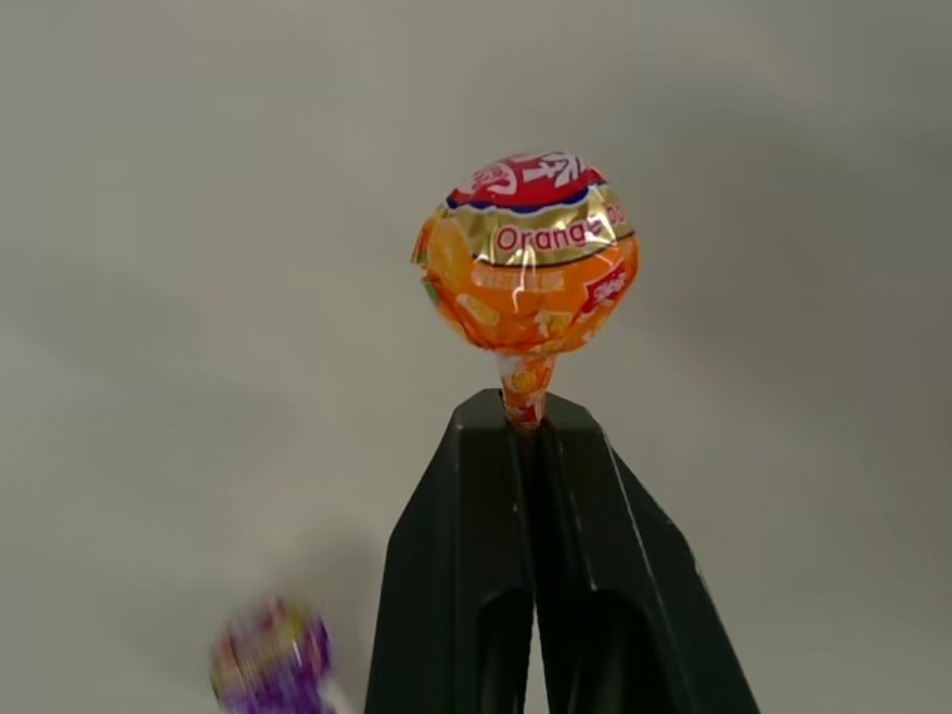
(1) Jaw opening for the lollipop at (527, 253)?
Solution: 0.027m
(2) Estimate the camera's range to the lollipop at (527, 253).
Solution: 0.072m
